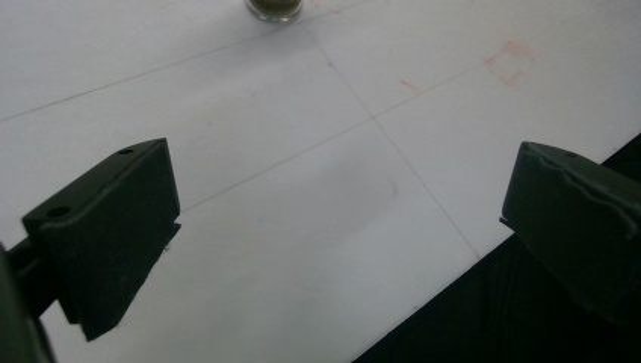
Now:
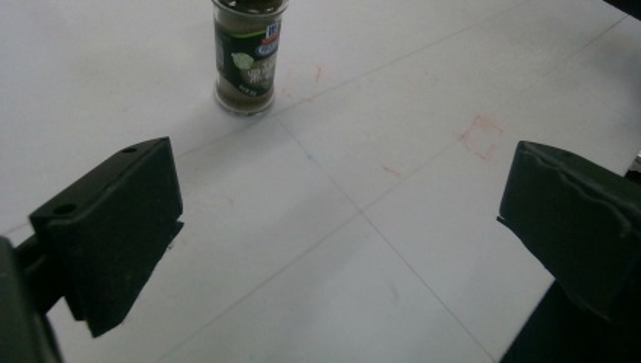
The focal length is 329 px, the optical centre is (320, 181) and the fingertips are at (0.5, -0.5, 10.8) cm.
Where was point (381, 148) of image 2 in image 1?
[403, 63]
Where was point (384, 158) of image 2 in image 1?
[404, 72]
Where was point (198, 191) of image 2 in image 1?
[226, 84]
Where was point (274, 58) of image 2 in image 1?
out of view
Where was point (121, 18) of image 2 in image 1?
out of view
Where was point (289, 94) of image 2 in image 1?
[317, 5]
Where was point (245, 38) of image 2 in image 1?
out of view
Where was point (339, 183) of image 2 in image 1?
[356, 90]
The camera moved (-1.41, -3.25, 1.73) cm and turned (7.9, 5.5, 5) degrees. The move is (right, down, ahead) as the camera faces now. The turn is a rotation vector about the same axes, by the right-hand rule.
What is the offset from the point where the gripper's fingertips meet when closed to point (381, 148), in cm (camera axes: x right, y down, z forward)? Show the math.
Match in image 1: (403, 63)
Lens distortion: small
Without the rotation = (403, 63) rotated by (-7.9, -5.5, -5) degrees = (360, 109)
Parallax in y = 109 − 148 = -39 px
Pixels from centre = 109 − 181 = -72 px
Depth = (focal length × move down − pixels from centre × move ahead) ÷ parallax = (329 × (-3.25) − (-72) × 1.73) ÷ (-39) = (-1069.25 − (-124.56)) ÷ (-39) = -944.69 ÷ (-39) = 24.2 cm
Right of the camera = (x − centre x) × depth ÷ focal length = (381 − 320) × 24.2 ÷ 329 = 4.5 cm
Down from the camera = (y − centre y) × depth ÷ focal length = (148 − 181) × 24.2 ÷ 329 = -2.4 cm
Offset = (right, down, depth) − fingertips = (4.5, -2.4, 24.2) − (0.5, -0.5, 10.8) = (4.0, -1.9, 13.4) cm
Is that point where the fingertips would close? no
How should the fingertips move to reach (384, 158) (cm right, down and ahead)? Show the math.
Match in image 1: (404, 72)
Lens distortion: small
Without the rotation = (404, 72) rotated by (-7.9, -5.5, -5) degrees = (361, 117)
Parallax in y = 117 − 158 = -41 px
Pixels from centre = 117 − 181 = -64 px
Depth = (focal length × move down − pixels from centre × move ahead) ÷ parallax = (329 × (-3.25) − (-64) × 1.73) ÷ (-41) = (-1069.25 − (-110.72)) ÷ (-41) = -958.53 ÷ (-41) = 23.4 cm
Right of the camera = (x − centre x) × depth ÷ focal length = (384 − 320) × 23.4 ÷ 329 = 4.6 cm
Down from the camera = (y − centre y) × depth ÷ focal length = (158 − 181) × 23.4 ÷ 329 = -1.6 cm
Offset = (right, down, depth) − fingertips = (4.6, -1.6, 23.4) − (0.5, -0.5, 10.8) = (4.1, -1.1, 12.6) cm
Is that point where the fingertips would close? no
